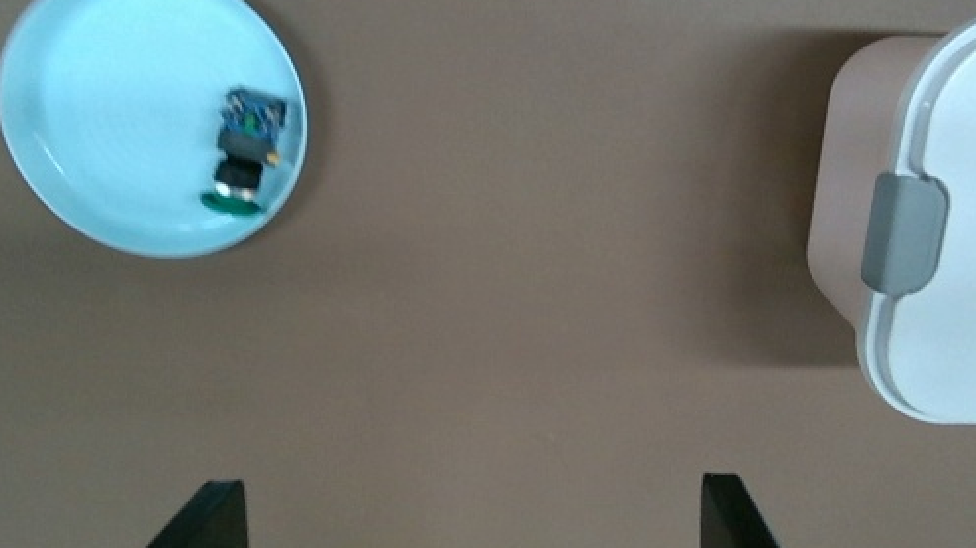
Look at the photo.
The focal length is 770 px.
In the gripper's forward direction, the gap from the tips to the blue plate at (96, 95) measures 13.2in.
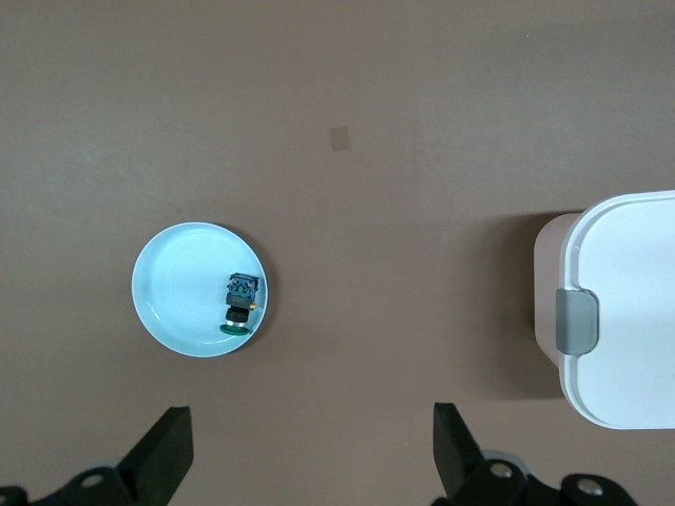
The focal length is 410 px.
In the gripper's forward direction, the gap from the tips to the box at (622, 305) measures 8.7in.
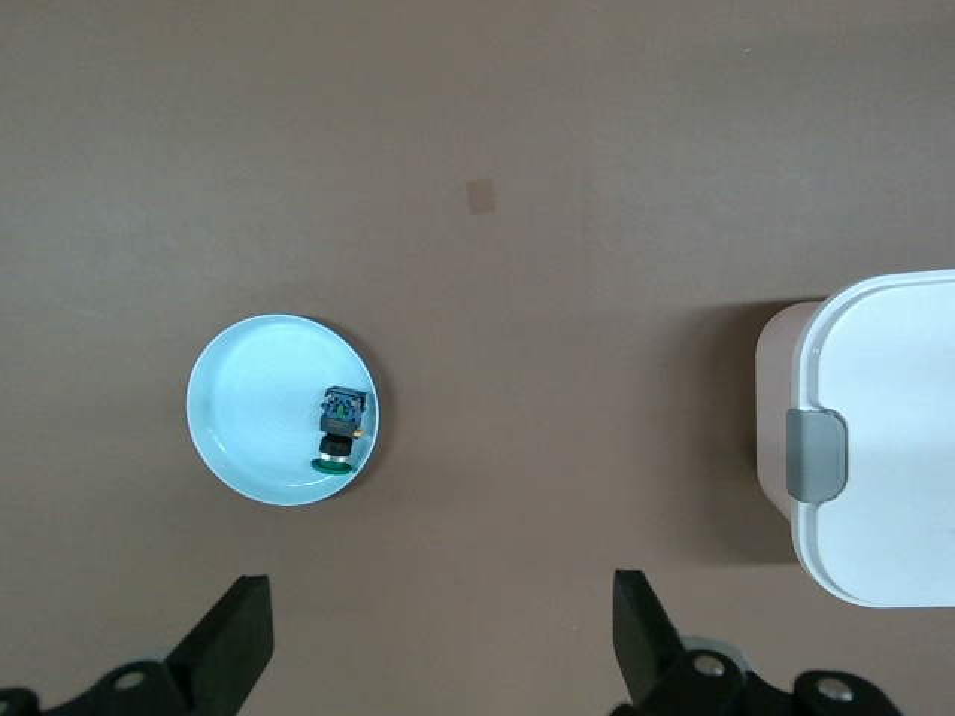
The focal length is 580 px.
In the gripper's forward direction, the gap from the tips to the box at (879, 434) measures 8.7in.
